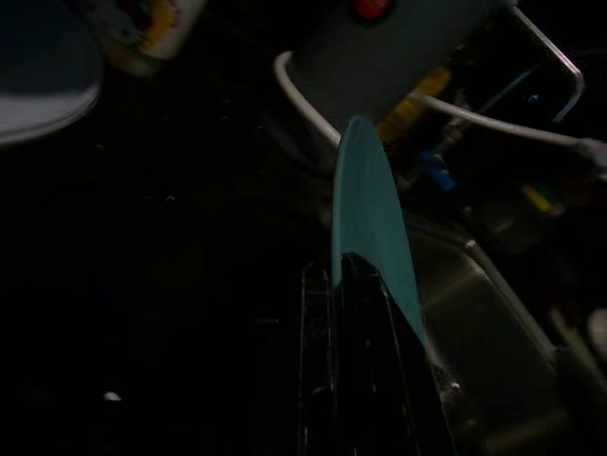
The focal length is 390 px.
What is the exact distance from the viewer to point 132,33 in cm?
28.3

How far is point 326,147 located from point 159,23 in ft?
0.600

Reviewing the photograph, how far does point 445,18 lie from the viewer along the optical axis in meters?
0.325

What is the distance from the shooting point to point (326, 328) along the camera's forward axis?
7.9 centimetres

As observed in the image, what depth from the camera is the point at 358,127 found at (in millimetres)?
195

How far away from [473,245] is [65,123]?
0.579 metres

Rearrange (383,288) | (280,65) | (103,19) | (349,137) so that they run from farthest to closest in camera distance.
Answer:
1. (280,65)
2. (103,19)
3. (349,137)
4. (383,288)

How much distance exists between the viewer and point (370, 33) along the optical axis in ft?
1.114

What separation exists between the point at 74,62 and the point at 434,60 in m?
0.293

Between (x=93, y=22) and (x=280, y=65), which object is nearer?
(x=93, y=22)

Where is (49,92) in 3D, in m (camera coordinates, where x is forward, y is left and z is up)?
(0.211, 0.141, 0.072)

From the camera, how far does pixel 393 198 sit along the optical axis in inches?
10.16

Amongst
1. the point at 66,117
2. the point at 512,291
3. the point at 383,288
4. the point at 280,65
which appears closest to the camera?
the point at 383,288

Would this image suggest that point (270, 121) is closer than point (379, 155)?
No

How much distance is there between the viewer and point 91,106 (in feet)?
0.809

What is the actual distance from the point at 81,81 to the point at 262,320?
0.602 feet

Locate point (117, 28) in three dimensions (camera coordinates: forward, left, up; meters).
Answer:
(0.280, 0.137, 0.142)

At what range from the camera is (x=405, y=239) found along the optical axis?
272 millimetres

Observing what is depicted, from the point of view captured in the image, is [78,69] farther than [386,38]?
No

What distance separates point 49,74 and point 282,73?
225mm

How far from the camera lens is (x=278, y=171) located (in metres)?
0.373

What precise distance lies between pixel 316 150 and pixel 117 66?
0.192 m

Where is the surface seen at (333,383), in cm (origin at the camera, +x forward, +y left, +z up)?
(7.0, -0.5, -2.9)
